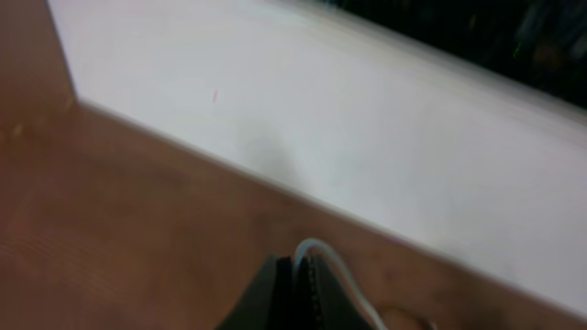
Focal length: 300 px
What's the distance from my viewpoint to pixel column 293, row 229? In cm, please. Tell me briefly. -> It's 62.9 centimeters away.
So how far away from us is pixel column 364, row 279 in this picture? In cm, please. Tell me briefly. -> 59.5 centimeters from the camera.
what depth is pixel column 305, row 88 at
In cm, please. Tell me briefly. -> The camera is 51.5 centimeters from pixel column 305, row 88.
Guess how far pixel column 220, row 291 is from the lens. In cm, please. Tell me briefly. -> Somewhere near 50.4 centimeters.
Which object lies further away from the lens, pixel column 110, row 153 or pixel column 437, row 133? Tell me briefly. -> Pixel column 110, row 153 sits farther back.
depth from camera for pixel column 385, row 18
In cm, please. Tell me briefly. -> It's about 46.2 centimeters away.
